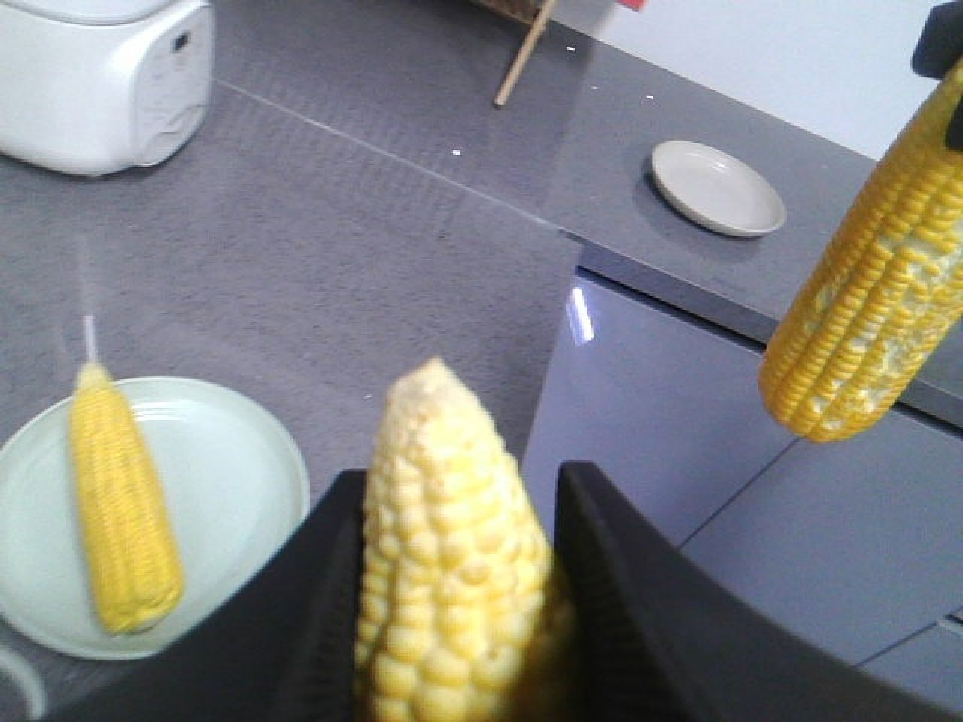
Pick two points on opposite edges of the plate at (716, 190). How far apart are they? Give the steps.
Actual size ≈ 18.9 cm
Endpoints: (651, 158), (782, 223)
Size in pixels = √((782 − 651)² + (223 − 158)²) = 146 px
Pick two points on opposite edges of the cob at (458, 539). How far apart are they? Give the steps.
Actual size ≈ 2.2 cm
Endpoints: (364, 539), (545, 539)
Size in pixels = 545 − 364 = 181 px
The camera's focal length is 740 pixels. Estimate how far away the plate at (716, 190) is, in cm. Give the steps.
Depth = focal length × actual size ÷ size in pixels = 740 × 18.9 ÷ 146 = 95.8 cm
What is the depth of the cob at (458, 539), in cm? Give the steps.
Depth = focal length × actual size ÷ size in pixels = 740 × 2.2 ÷ 181 = 9.0 cm
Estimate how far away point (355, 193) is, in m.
0.797
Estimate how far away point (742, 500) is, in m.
1.094
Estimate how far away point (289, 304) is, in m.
0.659
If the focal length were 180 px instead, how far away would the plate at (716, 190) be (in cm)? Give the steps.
Depth = focal length × actual size ÷ size in pixels = 180 × 18.9 ÷ 146 = 23.3 cm
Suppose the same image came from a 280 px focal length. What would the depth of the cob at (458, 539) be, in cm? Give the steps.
Depth = focal length × actual size ÷ size in pixels = 280 × 2.2 ÷ 181 = 3.4 cm
